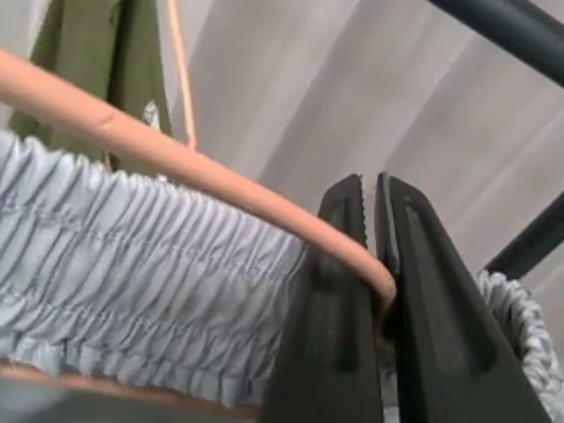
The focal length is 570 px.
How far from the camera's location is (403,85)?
0.900m

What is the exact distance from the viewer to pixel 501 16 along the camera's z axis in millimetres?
266

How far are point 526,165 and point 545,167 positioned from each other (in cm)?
3.2

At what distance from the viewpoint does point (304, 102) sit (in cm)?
96.4

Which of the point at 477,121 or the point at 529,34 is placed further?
the point at 477,121

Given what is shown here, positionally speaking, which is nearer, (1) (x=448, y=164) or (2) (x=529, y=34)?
(2) (x=529, y=34)

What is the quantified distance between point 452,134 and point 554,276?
0.366 m

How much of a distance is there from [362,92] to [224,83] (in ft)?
0.786

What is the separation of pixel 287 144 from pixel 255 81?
0.129 meters

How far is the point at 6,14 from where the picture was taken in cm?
101.1

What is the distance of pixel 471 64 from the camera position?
851 mm

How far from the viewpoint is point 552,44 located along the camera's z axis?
0.265 metres

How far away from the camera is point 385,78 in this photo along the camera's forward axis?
902 mm

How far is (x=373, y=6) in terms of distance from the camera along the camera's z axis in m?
0.837

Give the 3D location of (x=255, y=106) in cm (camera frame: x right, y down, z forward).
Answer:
(-4.5, -18.5, 99.2)

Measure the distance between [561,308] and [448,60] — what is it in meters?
0.573

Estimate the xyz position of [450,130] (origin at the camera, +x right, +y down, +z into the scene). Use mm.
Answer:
(283, -136, 928)

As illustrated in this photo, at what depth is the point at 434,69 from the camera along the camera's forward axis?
2.855 ft

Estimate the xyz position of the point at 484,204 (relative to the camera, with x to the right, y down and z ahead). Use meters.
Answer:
(0.365, -0.013, 0.995)

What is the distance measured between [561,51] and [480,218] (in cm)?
78.8
